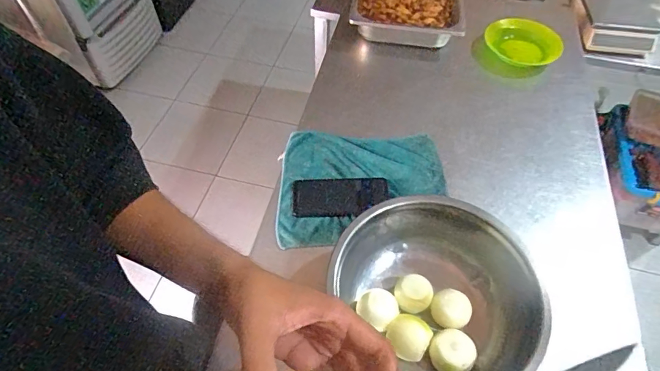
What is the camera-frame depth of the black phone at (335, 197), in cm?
71.8
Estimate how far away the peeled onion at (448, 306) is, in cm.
59.3
